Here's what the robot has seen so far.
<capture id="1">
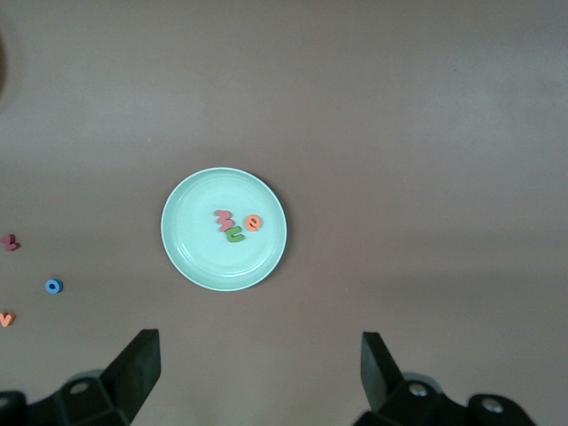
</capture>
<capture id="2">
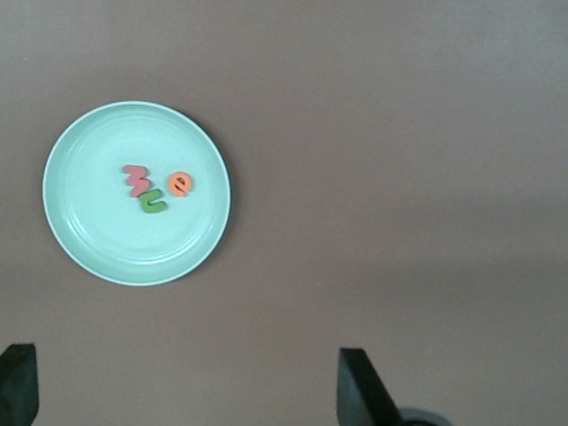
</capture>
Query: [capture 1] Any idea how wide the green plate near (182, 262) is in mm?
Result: 200 millimetres
